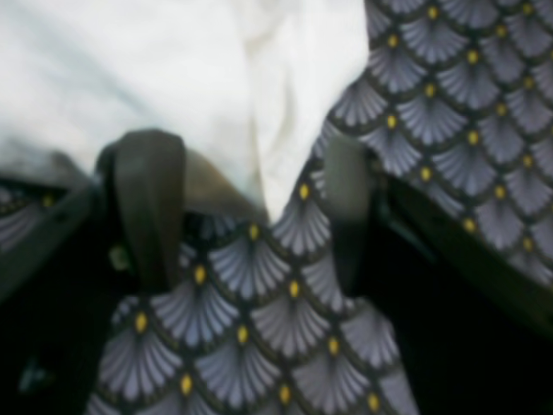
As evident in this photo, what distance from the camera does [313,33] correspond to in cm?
15.6

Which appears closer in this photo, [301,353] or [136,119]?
[136,119]

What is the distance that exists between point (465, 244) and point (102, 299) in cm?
7.5

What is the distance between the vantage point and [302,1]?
0.514 feet

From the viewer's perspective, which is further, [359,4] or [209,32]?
[359,4]

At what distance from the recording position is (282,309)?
6.22 inches

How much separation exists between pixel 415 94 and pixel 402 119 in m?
0.014

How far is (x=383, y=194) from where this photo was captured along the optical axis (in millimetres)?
88

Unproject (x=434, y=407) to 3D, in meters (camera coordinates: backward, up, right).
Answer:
(-0.078, -0.038, 0.030)

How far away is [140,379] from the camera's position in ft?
0.458

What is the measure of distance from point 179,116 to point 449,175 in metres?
0.129

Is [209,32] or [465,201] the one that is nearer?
[209,32]

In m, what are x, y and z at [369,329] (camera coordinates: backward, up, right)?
(-0.169, -0.051, 0.039)

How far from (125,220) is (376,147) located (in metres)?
0.124

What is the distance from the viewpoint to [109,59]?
117mm

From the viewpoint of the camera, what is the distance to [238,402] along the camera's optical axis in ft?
0.493

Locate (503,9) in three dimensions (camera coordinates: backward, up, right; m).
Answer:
(-0.200, 0.101, 0.116)

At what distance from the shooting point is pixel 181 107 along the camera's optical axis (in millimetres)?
119

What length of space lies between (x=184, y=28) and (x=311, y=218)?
0.088 meters

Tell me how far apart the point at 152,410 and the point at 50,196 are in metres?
0.085

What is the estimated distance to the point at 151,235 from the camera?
0.279ft
